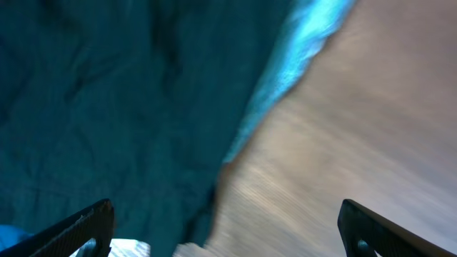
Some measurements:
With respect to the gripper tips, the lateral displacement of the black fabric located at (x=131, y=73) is 0.09 m left.
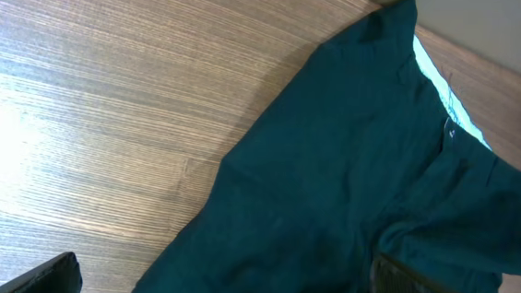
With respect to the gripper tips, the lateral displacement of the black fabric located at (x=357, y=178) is 0.17 m right.
